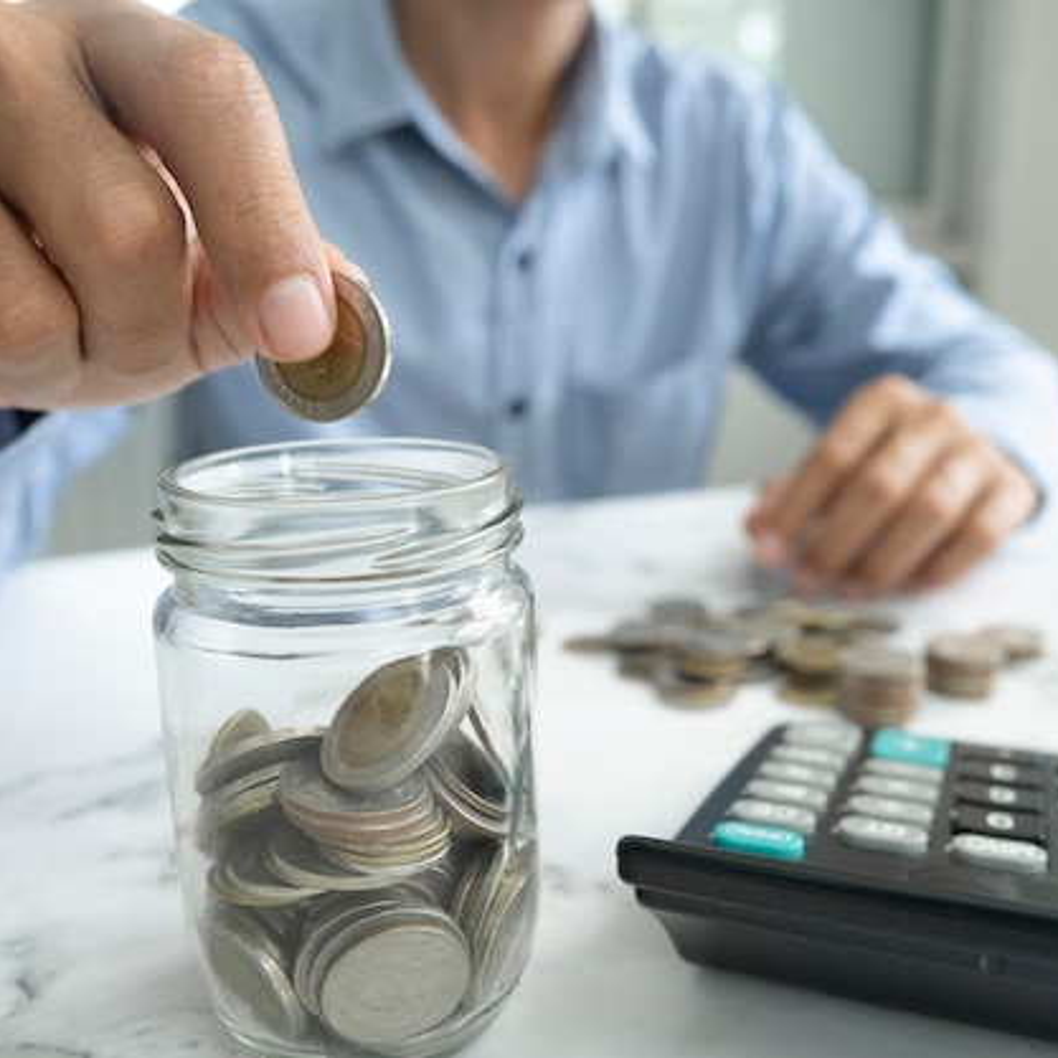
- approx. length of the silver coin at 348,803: 2 centimetres.
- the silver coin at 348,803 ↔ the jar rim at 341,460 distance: 7 centimetres.
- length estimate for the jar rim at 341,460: 6 centimetres.
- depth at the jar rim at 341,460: 29 centimetres.
